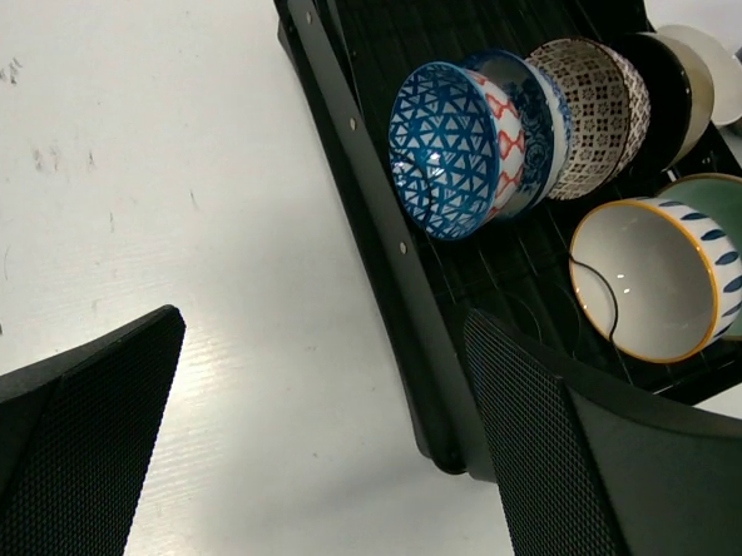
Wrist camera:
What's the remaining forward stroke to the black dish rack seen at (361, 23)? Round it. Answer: 36 centimetres
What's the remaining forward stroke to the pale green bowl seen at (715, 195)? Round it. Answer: 17 centimetres
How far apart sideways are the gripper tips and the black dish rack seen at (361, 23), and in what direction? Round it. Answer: Right: 2 centimetres
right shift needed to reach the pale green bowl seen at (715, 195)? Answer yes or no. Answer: Yes
